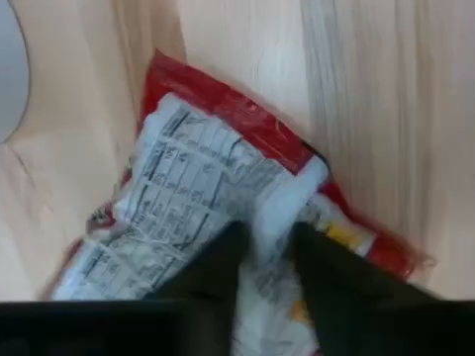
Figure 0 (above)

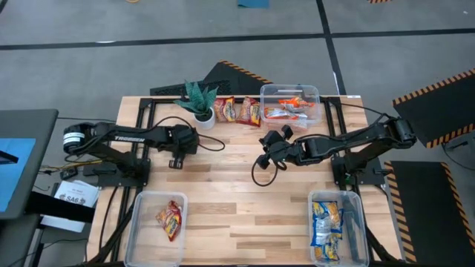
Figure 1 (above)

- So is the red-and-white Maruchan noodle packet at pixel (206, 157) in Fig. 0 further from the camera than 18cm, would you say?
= no
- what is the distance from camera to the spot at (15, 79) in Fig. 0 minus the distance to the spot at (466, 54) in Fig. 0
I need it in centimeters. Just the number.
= 5.5
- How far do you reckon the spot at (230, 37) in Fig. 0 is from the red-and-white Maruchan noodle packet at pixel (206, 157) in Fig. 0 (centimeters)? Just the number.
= 5.1
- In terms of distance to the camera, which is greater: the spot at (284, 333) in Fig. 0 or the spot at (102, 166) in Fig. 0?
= spot at (102, 166) in Fig. 0
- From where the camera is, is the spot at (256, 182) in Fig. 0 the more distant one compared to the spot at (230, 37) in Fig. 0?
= no
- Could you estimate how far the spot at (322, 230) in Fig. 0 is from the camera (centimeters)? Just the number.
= 10.2
